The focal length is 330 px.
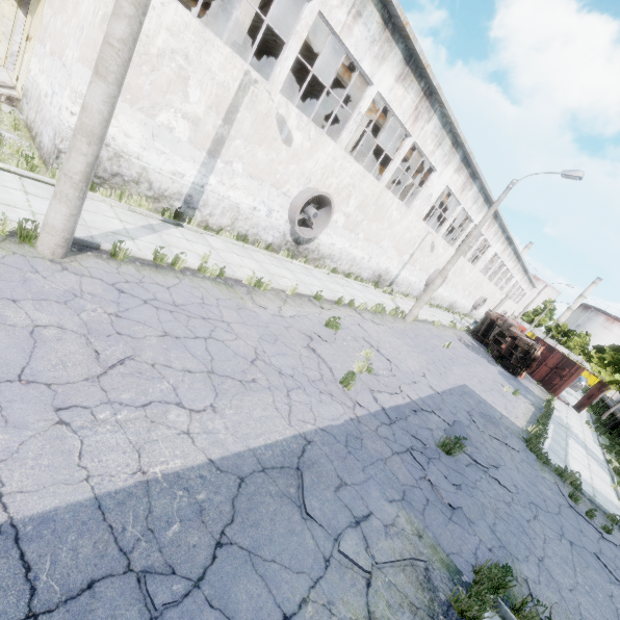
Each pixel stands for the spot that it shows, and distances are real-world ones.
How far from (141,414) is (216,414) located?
107 cm

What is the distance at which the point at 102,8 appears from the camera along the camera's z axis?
781 centimetres

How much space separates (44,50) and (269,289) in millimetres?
10537

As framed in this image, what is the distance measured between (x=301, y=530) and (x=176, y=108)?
1107cm

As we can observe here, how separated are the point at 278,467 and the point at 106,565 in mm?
2330

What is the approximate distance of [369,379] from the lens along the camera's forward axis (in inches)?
364

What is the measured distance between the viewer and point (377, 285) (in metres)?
23.1

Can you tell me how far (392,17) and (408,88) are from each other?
9.75 ft

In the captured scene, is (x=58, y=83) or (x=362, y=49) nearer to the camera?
(x=58, y=83)

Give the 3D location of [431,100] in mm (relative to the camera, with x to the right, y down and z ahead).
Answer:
(5825, -10045, 16007)

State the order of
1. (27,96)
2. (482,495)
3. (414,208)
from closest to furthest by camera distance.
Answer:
(482,495)
(27,96)
(414,208)

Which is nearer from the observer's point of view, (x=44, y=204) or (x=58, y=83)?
(x=44, y=204)

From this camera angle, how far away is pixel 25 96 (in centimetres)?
1202

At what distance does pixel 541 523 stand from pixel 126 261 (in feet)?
36.9

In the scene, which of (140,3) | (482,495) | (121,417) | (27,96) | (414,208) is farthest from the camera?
(414,208)

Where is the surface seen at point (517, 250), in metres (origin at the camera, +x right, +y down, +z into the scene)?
(24.43, -7.00, 38.92)

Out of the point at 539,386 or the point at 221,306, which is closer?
the point at 221,306

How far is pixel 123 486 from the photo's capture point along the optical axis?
3464 millimetres

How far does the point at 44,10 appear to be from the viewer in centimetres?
1147

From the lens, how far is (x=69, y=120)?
8.62 metres

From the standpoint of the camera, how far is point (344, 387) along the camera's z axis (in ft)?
25.8

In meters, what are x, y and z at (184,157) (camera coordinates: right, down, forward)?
(-4.04, -4.90, 10.84)

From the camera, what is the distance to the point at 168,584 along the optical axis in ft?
9.64
